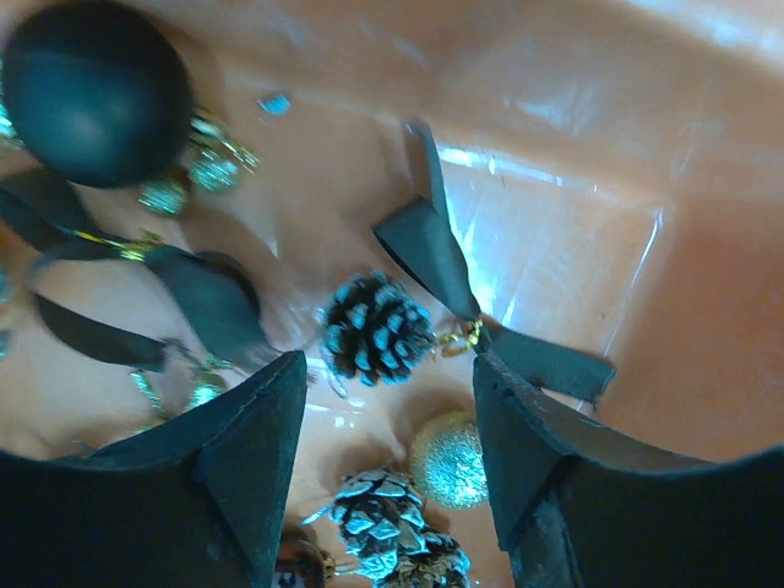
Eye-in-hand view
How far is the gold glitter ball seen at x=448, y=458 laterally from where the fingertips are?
right by 2.3 centimetres

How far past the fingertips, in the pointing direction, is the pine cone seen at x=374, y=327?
1.1 centimetres

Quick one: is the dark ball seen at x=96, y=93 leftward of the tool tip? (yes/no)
yes

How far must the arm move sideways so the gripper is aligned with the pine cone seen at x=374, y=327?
left by 0.4 centimetres

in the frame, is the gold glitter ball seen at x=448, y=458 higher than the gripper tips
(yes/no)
no

